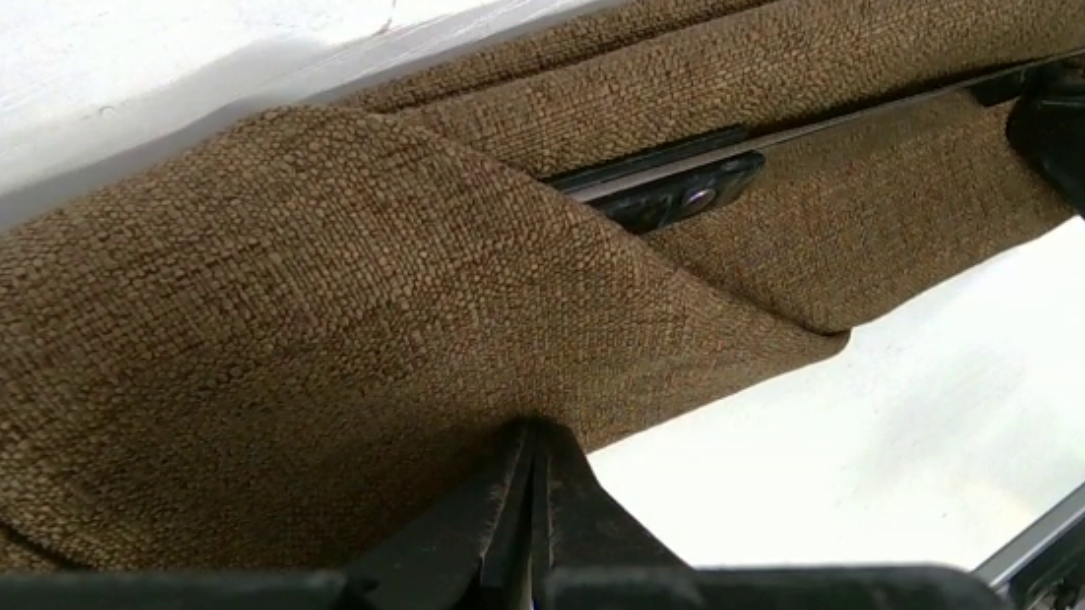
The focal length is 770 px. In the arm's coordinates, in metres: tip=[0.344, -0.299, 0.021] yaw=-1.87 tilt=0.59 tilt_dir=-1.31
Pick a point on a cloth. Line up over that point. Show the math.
Cloth: pixel (243, 357)
Where the gripper would land: (517, 410)
Offset right in the picture ≈ -0.047 m
Offset up in the picture ≈ 0.041 m
Picture right, in the arm's axes = (cos(yaw), sin(yaw)) = (cos(-1.87), sin(-1.87)) = (-0.295, -0.956)
Picture up, in the arm's axes = (-sin(yaw), cos(yaw)) = (0.956, -0.295)
Move = offset right × picture right + offset up × picture up = -0.047 × (-0.295, -0.956) + 0.041 × (0.956, -0.295) = (0.053, 0.033) m
Goal = tip + move = (0.344, -0.299) + (0.053, 0.033) = (0.397, -0.266) m
Distance to move = √(0.053² + 0.033²) = 0.062 m
Lined up before moving (within 0.02 m)? 0.062 ≥ 0.02, so no
